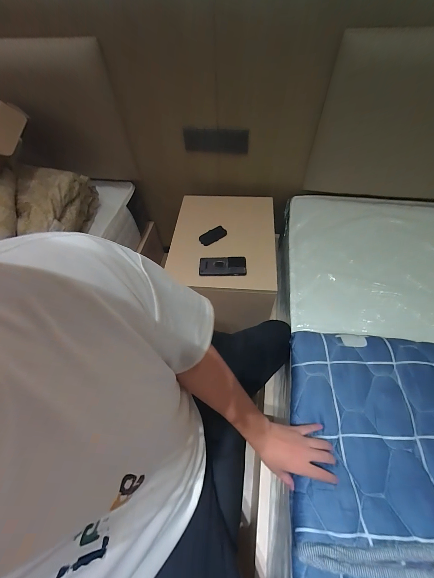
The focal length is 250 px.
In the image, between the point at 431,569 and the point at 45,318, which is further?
the point at 431,569

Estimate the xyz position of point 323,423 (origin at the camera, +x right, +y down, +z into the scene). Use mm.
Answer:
(243, 307, 567)

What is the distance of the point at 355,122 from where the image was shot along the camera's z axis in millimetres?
1103

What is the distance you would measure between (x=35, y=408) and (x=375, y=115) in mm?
1497

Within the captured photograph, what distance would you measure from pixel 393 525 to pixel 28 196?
129.7cm

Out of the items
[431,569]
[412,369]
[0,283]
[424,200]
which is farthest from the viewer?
[424,200]

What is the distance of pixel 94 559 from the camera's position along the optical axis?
0.224m

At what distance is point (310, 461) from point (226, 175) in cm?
117.8

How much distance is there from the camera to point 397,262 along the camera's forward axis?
35.29 inches

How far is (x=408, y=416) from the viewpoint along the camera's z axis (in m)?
0.553

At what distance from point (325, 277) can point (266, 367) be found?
0.374 metres

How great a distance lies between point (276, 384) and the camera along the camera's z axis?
0.895m

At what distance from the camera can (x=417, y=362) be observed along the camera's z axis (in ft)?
2.009

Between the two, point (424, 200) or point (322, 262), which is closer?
point (322, 262)

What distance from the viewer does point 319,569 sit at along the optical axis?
0.451 meters

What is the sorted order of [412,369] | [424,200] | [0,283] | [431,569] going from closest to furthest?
1. [0,283]
2. [431,569]
3. [412,369]
4. [424,200]

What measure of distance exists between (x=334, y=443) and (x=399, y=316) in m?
0.461

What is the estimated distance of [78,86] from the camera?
110.0cm

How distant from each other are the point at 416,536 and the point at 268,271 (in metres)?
0.699

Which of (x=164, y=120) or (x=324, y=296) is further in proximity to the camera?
(x=164, y=120)

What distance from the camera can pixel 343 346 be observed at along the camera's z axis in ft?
2.139

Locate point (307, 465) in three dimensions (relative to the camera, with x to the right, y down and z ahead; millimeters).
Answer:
(178, 345, 487)

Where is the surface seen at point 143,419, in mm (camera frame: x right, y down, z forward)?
(-79, 141, 268)
